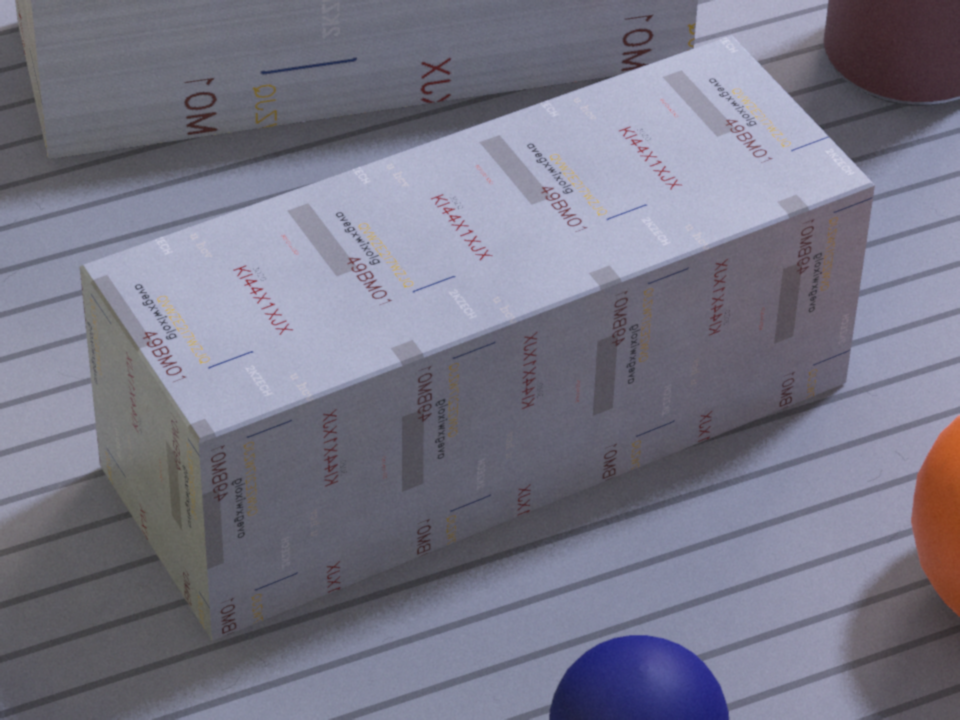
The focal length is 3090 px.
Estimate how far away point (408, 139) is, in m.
0.908
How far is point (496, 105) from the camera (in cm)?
91.9
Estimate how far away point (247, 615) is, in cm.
77.2
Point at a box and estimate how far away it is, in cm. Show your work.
Location: (471, 329)
Endpoints: (103, 470), (854, 164)
Apparent size = √((854 - 103)² + (470 - 164)²) = 811 px
True size ≈ 21.0 cm
Distance = focal length × true size / apparent size = 3090 × 21.0 / 811 = 80.0 cm
